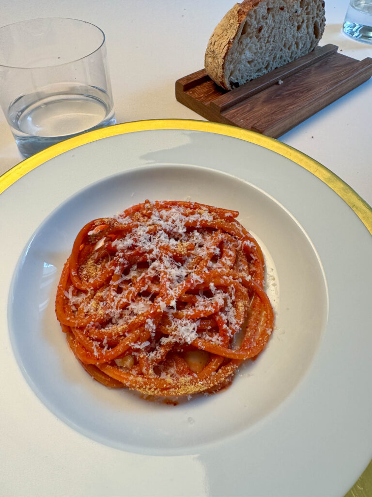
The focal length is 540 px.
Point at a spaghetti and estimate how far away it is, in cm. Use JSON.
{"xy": [164, 298], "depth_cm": 30.4}
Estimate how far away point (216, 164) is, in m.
0.359
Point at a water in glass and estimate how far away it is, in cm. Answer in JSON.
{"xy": [57, 115], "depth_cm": 41.4}
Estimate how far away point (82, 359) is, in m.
0.294
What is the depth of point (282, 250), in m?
0.339
